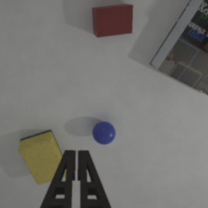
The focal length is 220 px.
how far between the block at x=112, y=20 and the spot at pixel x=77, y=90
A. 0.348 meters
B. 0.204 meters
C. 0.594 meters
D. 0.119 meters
D

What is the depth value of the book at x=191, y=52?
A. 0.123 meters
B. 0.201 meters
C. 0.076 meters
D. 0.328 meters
D

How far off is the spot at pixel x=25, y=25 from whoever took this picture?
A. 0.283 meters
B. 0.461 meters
A

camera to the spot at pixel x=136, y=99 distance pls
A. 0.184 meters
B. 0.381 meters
B

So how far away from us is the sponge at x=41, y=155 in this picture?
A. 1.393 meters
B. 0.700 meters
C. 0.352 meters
C

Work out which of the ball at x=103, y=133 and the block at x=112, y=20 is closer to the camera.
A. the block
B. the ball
A

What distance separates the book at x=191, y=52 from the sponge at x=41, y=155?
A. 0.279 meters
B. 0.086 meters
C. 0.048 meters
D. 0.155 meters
A

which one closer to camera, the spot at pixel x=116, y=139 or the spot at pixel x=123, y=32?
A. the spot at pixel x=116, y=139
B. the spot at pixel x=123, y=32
B

